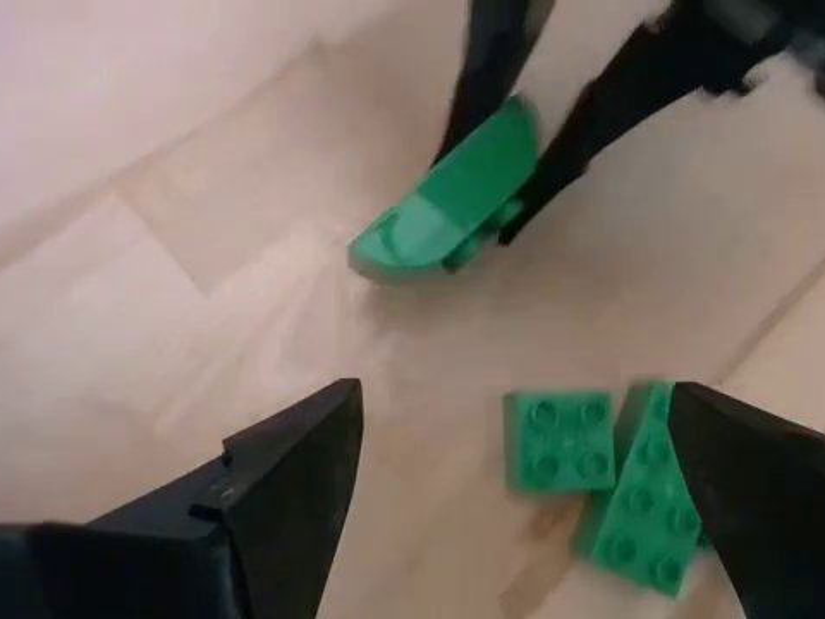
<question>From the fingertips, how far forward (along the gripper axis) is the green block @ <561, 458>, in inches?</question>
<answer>2.1 in.</answer>
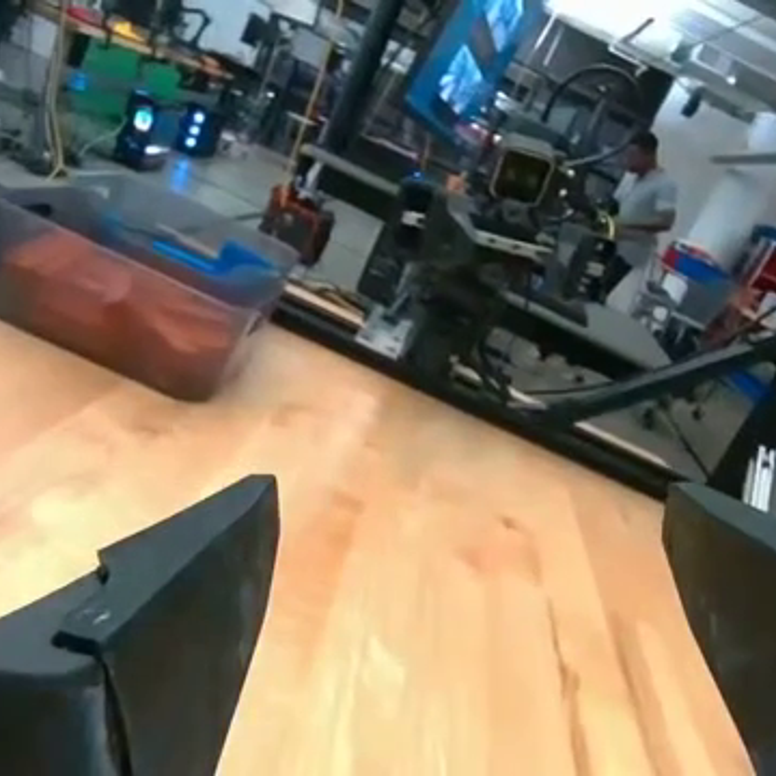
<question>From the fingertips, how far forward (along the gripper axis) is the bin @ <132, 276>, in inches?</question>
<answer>15.2 in.</answer>
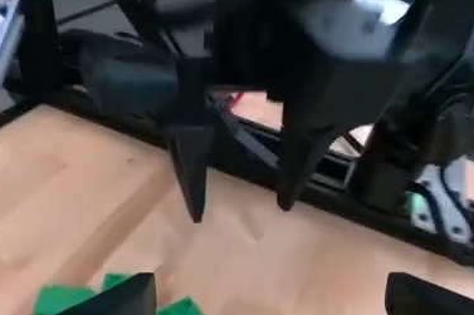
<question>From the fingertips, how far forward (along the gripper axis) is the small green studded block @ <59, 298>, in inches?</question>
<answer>4.6 in.</answer>
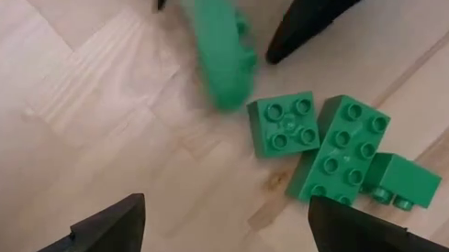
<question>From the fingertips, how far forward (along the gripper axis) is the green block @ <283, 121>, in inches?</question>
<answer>2.5 in.</answer>
